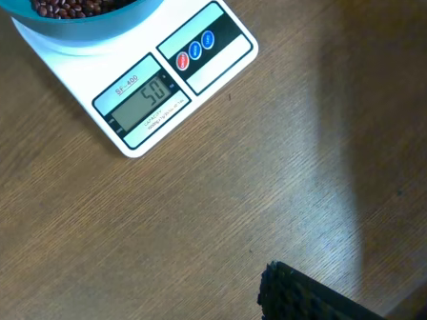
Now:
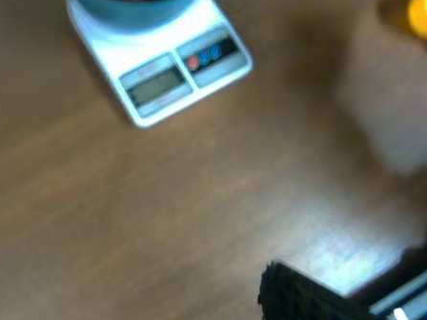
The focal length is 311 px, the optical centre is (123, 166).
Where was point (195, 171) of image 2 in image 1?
[209, 199]
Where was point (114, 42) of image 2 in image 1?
[78, 55]
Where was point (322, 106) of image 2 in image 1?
[356, 82]
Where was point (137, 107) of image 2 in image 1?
[123, 135]
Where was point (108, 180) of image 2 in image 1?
[105, 230]
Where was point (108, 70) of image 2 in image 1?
[76, 96]
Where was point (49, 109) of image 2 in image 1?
[17, 154]
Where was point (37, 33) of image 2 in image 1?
out of view
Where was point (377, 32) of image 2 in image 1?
out of view
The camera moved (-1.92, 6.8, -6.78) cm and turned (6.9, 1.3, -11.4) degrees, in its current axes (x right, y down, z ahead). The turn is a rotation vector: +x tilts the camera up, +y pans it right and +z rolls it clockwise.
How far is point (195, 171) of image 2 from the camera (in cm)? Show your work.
Same point in image 1: (209, 199)
Lens distortion: small
Corrected for the turn = (209, 199) rotated by (-6.9, -1.3, 11.4) degrees = (191, 253)
Disparity in y = 253 - 171 = 82 px
Pixels from centre = 253 - 166 = 87 px
Depth = (focal length · move down - pixels from centre · move ahead) / disparity = (311 · 6.8 - 87 · (-6.78)) / 82 = (2114.8 - (-589.86)) / 82 = 2704.66 / 82 = 33.0 cm
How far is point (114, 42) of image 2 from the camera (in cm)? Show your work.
Same point in image 1: (78, 55)
Lens distortion: small
Corrected for the turn = (78, 55) rotated by (-6.9, -1.3, 11.4) degrees = (91, 88)
Disparity in y = 88 - 42 = 46 px
Pixels from centre = 88 - 166 = -78 px
Depth = (focal length · move down - pixels from centre · move ahead) / disparity = (311 · 6.8 - (-78) · (-6.78)) / 46 = (2114.8 - 528.84) / 46 = 1585.96 / 46 = 34.5 cm
